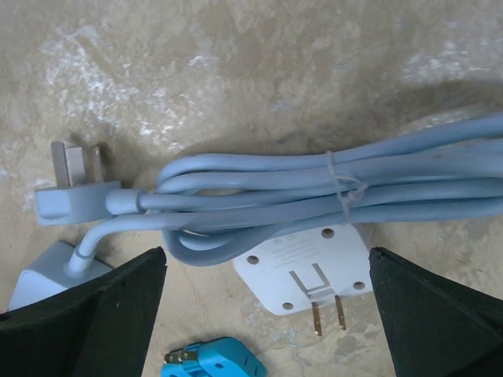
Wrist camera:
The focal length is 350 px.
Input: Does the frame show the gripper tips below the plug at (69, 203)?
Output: Yes.
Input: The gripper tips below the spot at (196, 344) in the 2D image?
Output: No.
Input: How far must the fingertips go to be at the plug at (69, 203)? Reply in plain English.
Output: The gap from the gripper tips to the plug at (69, 203) is around 8.6 cm.
